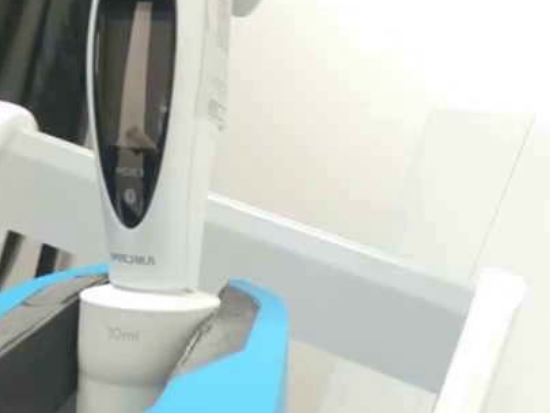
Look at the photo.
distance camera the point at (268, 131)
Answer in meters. 1.059
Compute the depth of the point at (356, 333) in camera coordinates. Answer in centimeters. 26.6
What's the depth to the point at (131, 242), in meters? 0.120
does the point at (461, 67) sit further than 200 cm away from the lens No.
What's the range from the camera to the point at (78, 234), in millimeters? 311
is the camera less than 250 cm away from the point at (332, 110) Yes.
